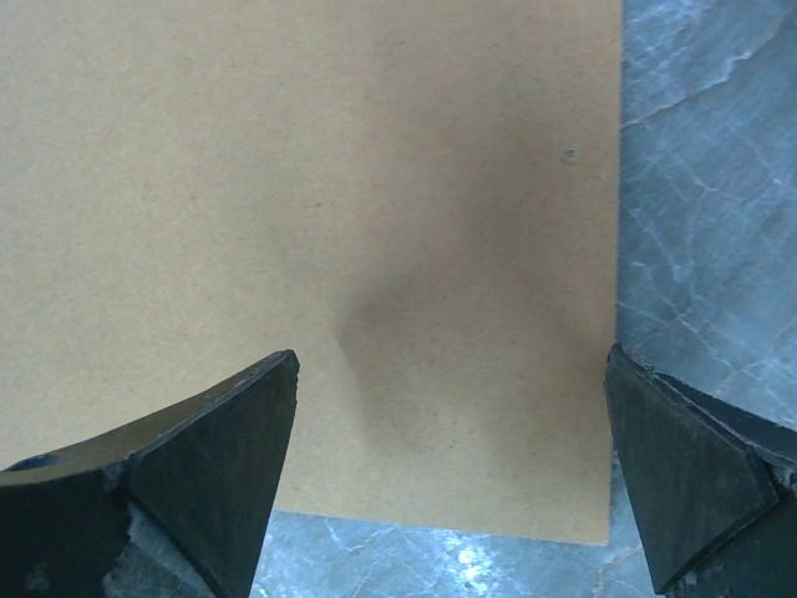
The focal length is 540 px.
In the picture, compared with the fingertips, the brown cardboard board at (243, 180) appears higher.
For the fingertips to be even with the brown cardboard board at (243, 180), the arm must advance 63 millimeters.
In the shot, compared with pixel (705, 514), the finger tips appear higher.
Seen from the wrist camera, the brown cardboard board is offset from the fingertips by 69 millimeters left.
